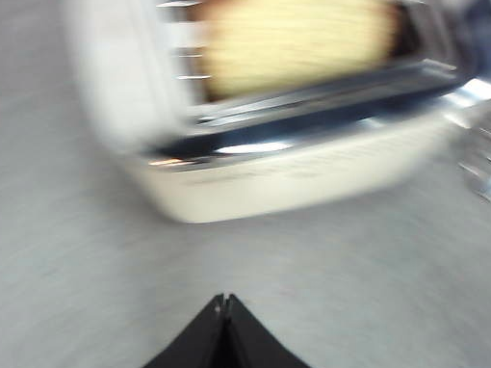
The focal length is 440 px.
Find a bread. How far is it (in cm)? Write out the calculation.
Pixel: (273, 39)
Edges: (206, 43), (393, 43)
Apparent size = 393 - 206 = 187 px
True size: about 10.8 cm
Distance = focal length * true size / apparent size = 440 * 10.8 / 187 = 25.4 cm
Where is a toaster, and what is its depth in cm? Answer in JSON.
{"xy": [329, 140], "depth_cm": 24.3}
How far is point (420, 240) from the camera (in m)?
0.404
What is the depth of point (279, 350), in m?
0.095
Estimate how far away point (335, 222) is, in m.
0.411
